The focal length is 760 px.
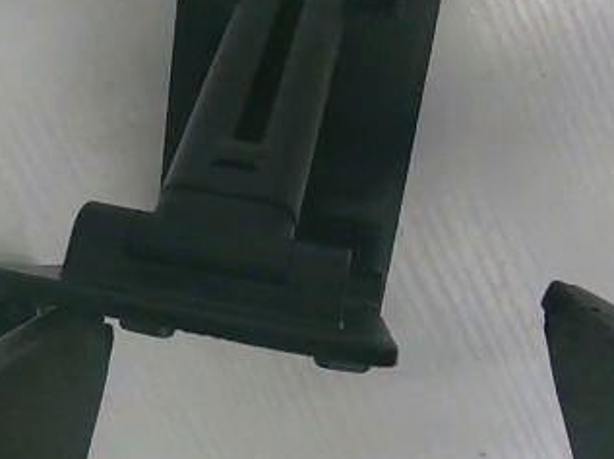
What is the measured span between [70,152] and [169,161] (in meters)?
0.032

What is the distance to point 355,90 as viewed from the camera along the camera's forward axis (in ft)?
0.678

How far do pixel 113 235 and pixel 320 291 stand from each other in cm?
3.6

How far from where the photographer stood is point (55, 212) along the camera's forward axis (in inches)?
9.31

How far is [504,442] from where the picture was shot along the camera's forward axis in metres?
0.242

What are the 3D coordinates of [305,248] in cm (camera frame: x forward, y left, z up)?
(12.8, 0.0, -0.3)

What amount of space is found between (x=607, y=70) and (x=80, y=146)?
6.02 inches

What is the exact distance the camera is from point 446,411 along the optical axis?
0.792 ft

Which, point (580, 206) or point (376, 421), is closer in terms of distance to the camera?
point (580, 206)

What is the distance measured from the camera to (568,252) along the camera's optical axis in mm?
219

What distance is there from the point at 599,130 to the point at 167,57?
12.4cm

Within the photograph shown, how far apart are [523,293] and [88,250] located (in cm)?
14.3

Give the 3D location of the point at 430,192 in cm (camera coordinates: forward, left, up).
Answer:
(21.9, -3.6, 1.1)

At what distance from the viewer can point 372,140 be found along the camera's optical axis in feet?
0.695

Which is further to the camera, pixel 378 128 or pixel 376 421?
pixel 376 421

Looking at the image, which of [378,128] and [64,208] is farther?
[64,208]

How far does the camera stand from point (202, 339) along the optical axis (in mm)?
244

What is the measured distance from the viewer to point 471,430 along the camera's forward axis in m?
0.243

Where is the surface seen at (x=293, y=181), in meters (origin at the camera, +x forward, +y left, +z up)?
(0.140, 0.002, 0.009)

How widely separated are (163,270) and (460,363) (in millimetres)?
136

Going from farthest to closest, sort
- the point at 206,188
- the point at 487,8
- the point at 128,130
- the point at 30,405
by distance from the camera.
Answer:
the point at 128,130, the point at 487,8, the point at 206,188, the point at 30,405

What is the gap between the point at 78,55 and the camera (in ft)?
0.720

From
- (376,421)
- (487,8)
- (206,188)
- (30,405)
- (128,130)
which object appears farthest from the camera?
(376,421)
